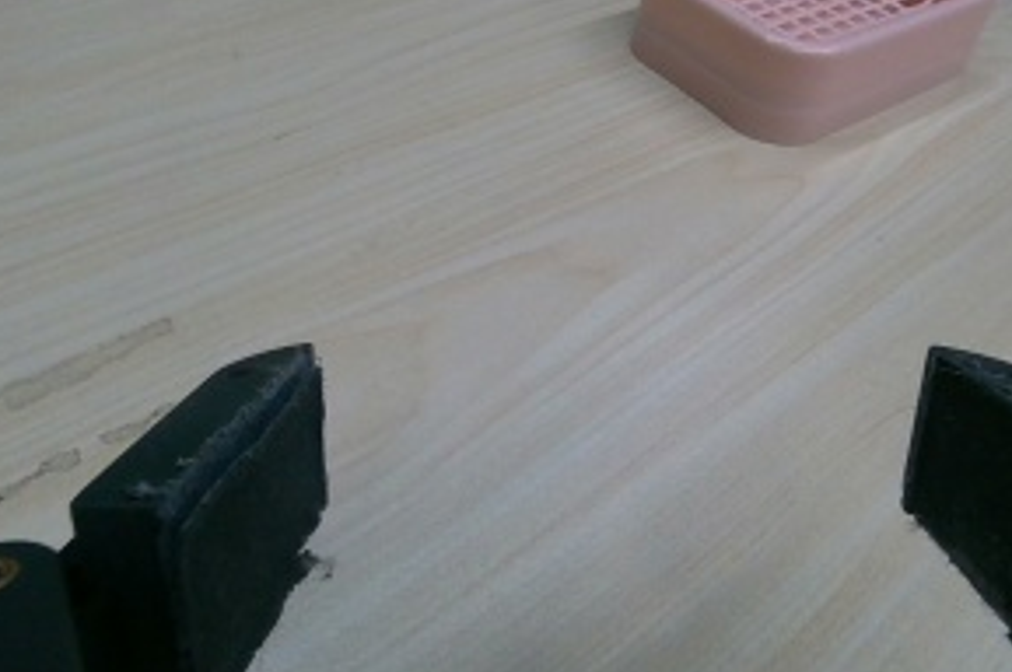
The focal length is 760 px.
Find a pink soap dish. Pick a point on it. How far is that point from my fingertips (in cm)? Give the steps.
Where the fingertips would meet: at (614, 390), depth ≈ 11.4 cm
Pink soap dish: at (810, 15), depth ≈ 28.2 cm
Ahead = object depth - fingertip depth = 28.2 - 11.4 = 16.8 cm
Right of the fingertips ≈ 8.8 cm
Down from the fingertips ≈ -12.9 cm
Distance = √(ahead² + right² + down²) = √(16.8² + 8.8² + (-12.9)²) = 22.9 cm
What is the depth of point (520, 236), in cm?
22.0
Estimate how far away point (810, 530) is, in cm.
16.9
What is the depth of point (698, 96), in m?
0.269
